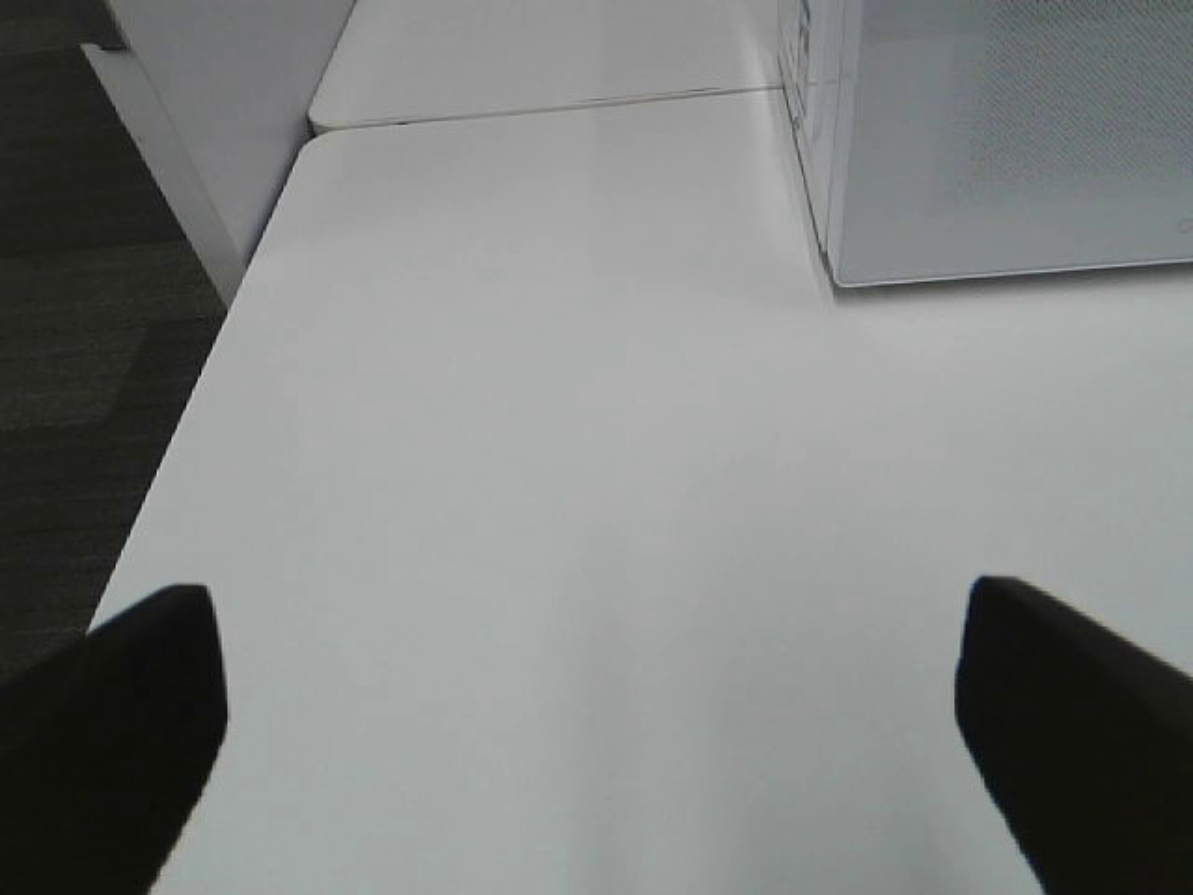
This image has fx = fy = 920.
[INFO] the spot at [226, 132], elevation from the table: 6 centimetres
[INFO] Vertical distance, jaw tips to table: 24 centimetres
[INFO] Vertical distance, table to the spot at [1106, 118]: 11 centimetres
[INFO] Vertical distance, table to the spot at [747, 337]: 0 centimetres
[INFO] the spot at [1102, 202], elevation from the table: 6 centimetres
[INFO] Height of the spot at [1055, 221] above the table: 5 centimetres
